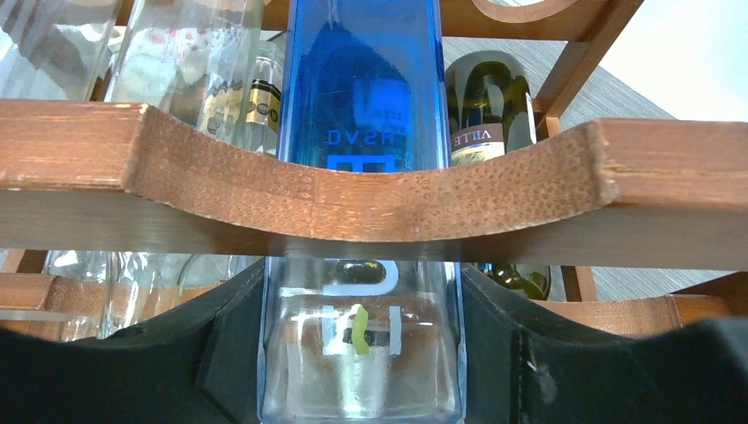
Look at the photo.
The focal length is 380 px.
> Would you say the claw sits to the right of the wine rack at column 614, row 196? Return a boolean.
false
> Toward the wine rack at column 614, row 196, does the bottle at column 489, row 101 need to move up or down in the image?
down
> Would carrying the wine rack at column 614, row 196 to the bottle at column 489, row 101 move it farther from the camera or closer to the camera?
farther
